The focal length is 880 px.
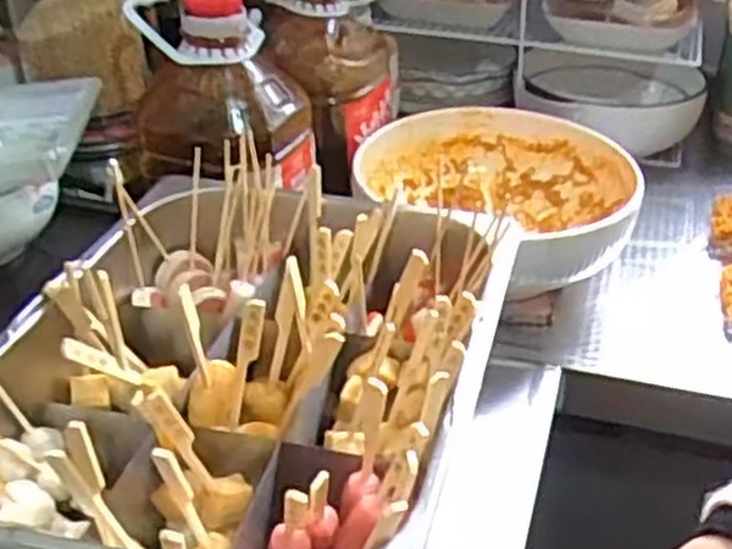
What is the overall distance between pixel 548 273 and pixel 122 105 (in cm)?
37.8

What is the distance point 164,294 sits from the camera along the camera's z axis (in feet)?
2.049

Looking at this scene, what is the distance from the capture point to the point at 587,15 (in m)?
0.897

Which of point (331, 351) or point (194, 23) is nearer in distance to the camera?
point (331, 351)

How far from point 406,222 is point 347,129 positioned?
8.23 inches

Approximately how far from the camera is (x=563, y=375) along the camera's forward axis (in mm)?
686

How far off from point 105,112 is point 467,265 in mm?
357

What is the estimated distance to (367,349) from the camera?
1.797 ft

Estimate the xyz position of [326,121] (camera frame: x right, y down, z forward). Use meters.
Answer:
(-0.034, -0.136, 0.789)

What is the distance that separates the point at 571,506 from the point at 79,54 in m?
0.582

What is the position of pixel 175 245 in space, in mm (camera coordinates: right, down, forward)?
(-133, -21, 643)

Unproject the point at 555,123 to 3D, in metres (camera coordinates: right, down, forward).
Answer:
(0.185, -0.147, 0.838)

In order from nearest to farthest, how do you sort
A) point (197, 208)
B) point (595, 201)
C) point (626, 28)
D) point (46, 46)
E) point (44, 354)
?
point (44, 354) < point (197, 208) < point (46, 46) < point (595, 201) < point (626, 28)

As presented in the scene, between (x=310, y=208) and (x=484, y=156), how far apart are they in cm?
28.9

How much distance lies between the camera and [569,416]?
2.370 feet

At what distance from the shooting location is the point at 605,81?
3.562 feet

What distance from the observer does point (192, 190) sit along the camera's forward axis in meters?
0.640

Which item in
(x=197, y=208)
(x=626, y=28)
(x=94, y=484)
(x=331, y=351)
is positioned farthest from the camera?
(x=626, y=28)

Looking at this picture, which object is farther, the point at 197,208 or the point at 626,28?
the point at 626,28

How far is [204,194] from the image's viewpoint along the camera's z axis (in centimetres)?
64.3

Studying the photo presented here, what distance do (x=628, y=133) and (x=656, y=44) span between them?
0.360 feet

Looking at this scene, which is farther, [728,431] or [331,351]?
[728,431]

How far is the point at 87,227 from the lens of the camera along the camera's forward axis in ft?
2.238
